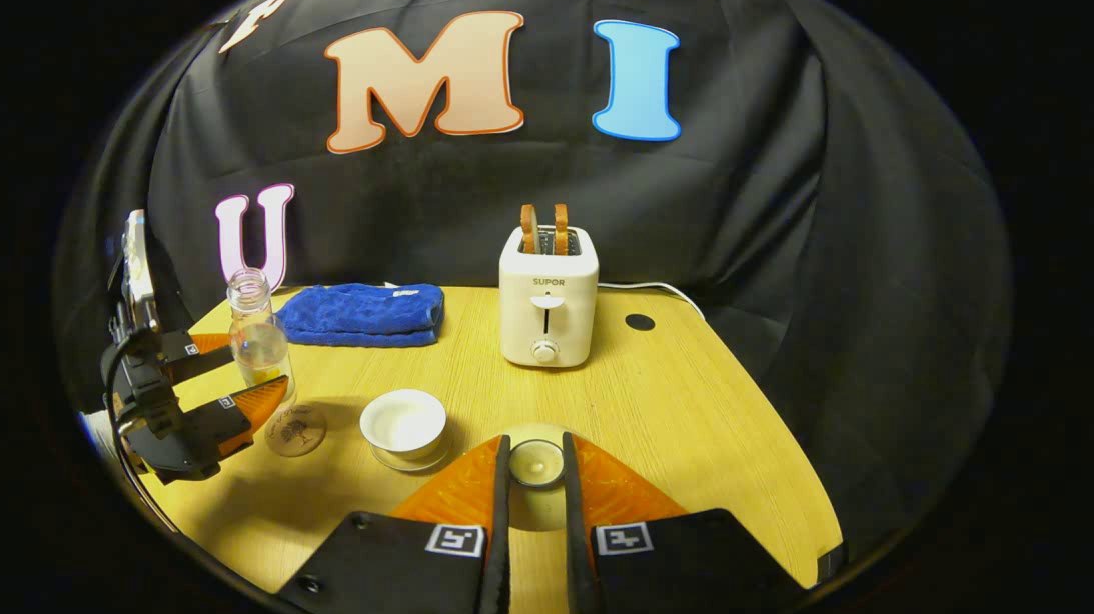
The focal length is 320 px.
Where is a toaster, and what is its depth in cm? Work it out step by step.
Location: (548, 282)
Edge pixels: (499, 297), (596, 297)
Size in pixels = 596 − 499 = 97 px
Physical size ≈ 11.9 cm
Depth = focal length × physical size ÷ size in pixels = 320 × 11.9 ÷ 97 = 39.3 cm
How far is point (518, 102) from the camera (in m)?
0.47
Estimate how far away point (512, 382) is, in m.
0.42
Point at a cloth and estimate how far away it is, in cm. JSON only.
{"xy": [351, 314], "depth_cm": 49.9}
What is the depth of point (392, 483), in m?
0.25
